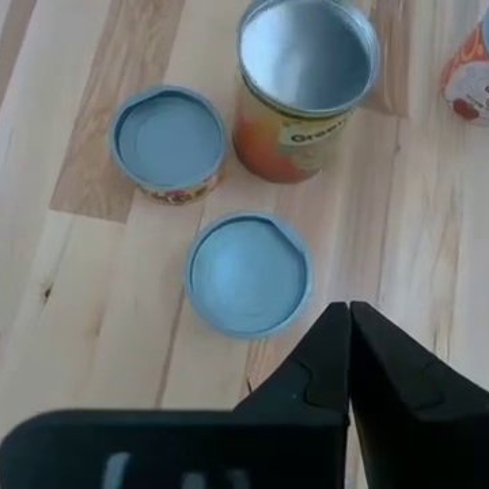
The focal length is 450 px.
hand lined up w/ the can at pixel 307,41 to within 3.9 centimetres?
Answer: no
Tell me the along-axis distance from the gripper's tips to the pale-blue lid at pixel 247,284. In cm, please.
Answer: 11.3
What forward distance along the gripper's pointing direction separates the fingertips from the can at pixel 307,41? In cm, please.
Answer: 13.6
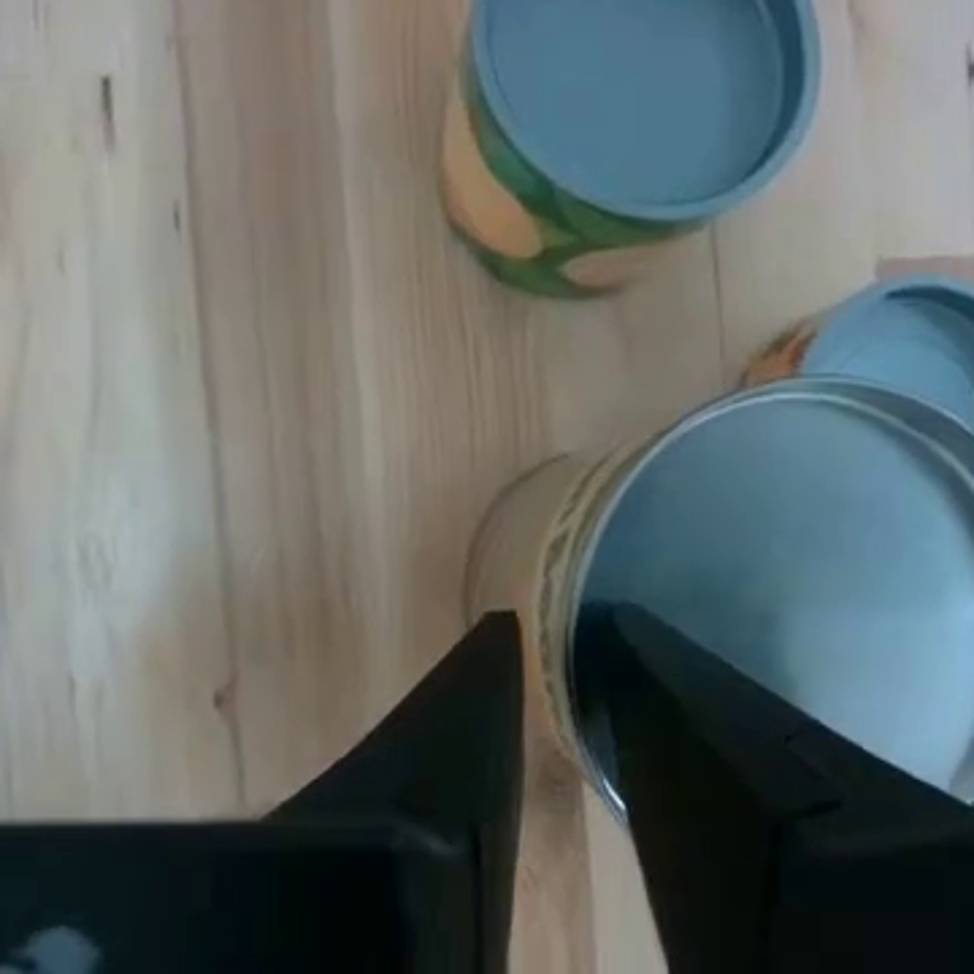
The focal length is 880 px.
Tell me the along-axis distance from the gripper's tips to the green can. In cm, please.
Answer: 7.3
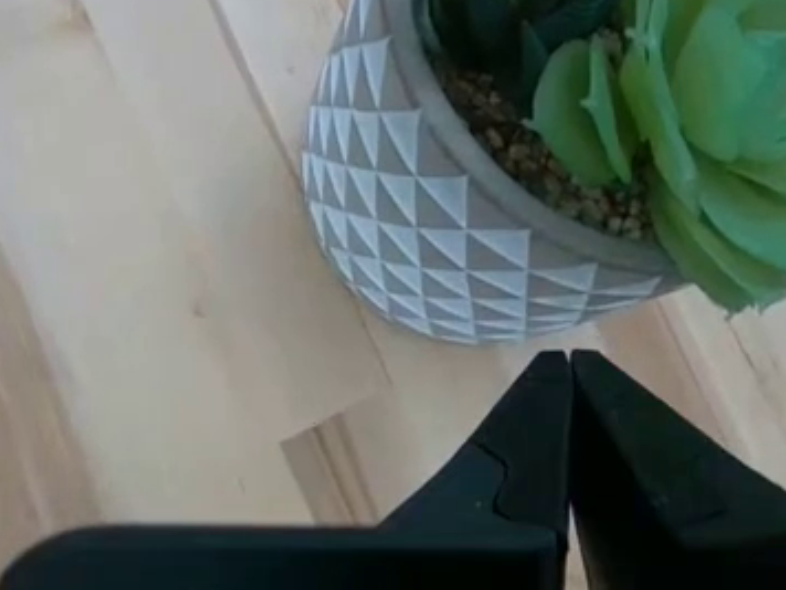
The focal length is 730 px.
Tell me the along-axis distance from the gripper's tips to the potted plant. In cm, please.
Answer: 3.9
